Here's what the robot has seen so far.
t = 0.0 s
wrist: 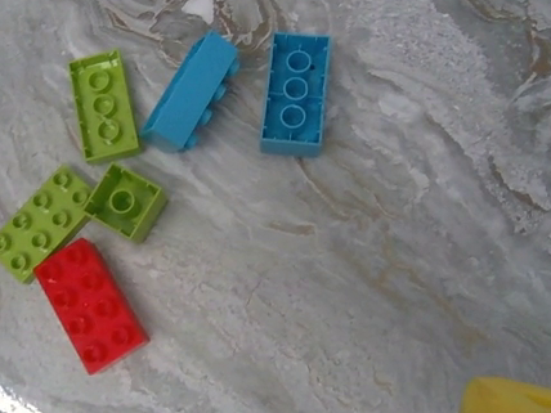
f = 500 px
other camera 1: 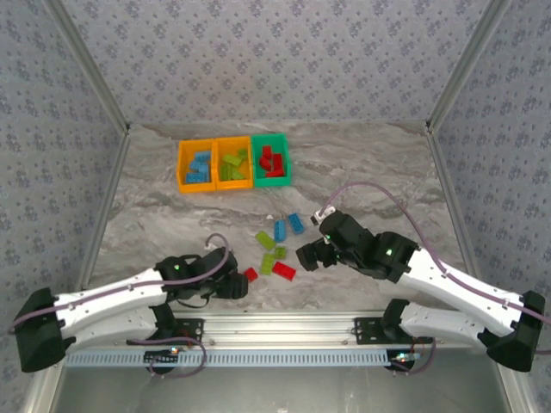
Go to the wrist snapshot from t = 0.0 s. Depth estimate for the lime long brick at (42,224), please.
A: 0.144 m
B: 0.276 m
B
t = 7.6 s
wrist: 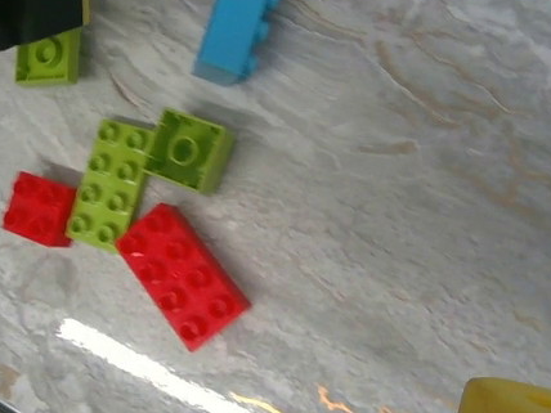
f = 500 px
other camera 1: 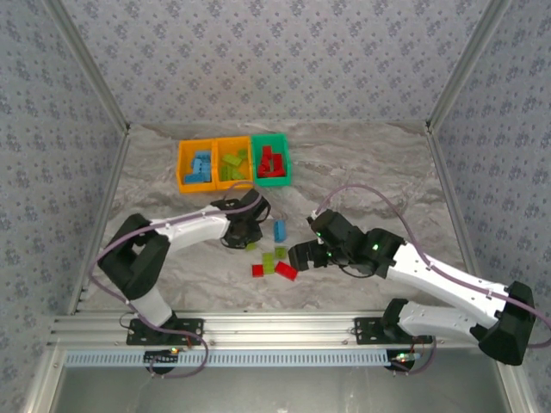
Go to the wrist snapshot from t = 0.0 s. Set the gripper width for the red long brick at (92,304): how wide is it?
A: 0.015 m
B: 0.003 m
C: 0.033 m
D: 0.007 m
C
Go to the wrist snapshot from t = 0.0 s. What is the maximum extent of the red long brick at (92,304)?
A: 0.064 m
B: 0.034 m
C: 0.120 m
A
